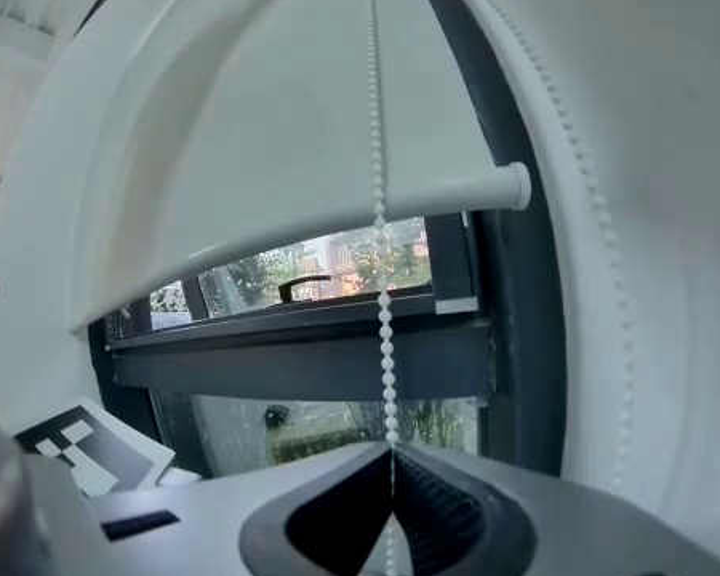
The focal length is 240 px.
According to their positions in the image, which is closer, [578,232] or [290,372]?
[578,232]

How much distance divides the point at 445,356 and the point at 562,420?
0.330ft

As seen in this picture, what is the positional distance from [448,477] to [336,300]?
0.585 feet

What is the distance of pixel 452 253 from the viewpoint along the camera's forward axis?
6.88 inches

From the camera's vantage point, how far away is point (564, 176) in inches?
3.95

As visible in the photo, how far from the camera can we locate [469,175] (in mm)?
117

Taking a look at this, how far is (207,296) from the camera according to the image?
625 millimetres

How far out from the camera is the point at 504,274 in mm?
131

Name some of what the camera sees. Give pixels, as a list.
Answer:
- chain (386, 317)

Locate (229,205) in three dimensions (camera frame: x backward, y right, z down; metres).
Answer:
(-0.152, -0.086, -0.055)

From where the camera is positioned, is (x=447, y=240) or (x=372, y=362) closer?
(x=447, y=240)

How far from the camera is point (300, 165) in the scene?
0.467 ft

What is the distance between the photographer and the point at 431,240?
181 millimetres

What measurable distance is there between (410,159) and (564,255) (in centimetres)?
10.3

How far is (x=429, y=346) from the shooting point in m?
0.19

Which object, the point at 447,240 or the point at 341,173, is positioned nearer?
the point at 341,173

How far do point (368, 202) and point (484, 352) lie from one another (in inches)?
5.70

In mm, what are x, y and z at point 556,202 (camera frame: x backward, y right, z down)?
(-113, 112, -54)
